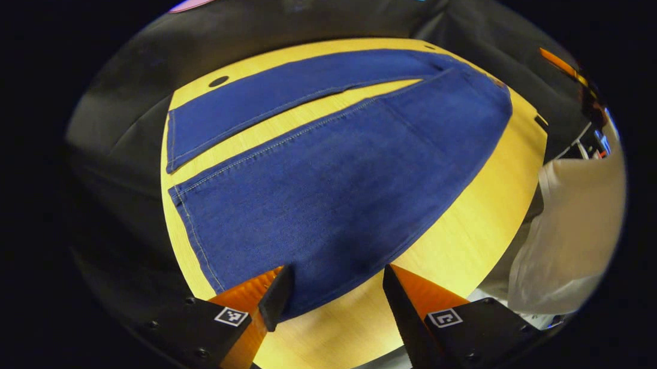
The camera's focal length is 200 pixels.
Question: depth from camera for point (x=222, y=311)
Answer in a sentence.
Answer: The camera sees point (x=222, y=311) at a depth of 6.0 cm.

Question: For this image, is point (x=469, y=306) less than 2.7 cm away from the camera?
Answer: no

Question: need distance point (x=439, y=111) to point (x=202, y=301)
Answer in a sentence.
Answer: Point (x=439, y=111) and point (x=202, y=301) sit about 35.6 cm from each other.

